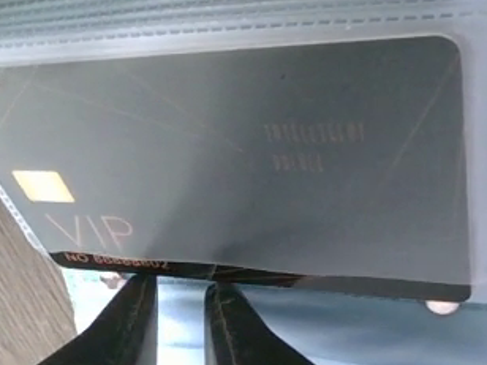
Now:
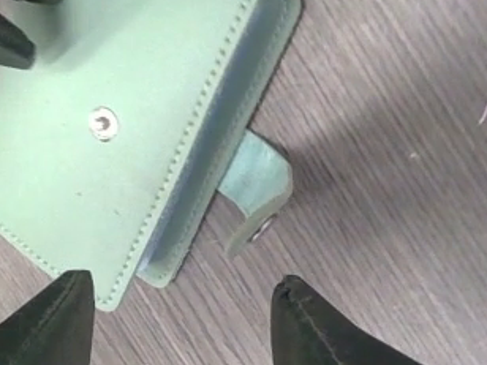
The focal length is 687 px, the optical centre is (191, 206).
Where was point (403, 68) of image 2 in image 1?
out of view
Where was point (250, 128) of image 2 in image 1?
out of view
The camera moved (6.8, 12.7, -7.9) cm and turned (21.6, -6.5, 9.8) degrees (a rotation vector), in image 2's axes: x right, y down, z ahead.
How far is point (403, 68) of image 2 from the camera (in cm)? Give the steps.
Same point in image 1: out of view, so can't triangulate
Depth ≈ 17.9 cm
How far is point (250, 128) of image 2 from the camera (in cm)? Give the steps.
Same point in image 1: out of view, so can't triangulate
Depth ≈ 20.2 cm
